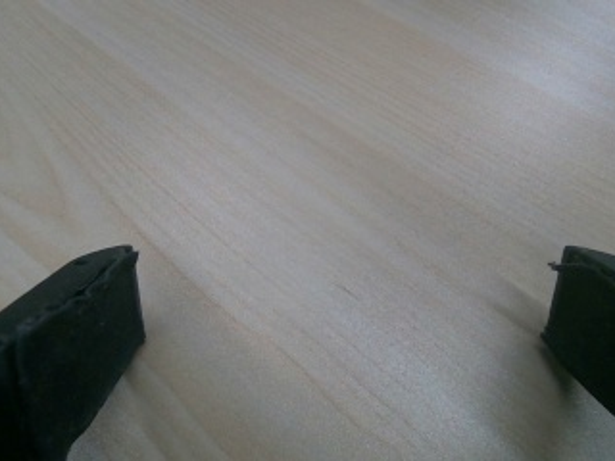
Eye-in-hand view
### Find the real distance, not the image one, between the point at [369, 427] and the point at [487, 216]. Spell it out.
six centimetres

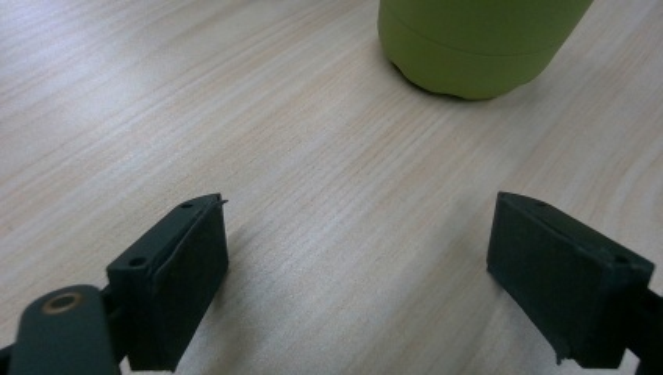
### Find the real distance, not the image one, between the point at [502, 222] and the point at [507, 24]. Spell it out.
six centimetres

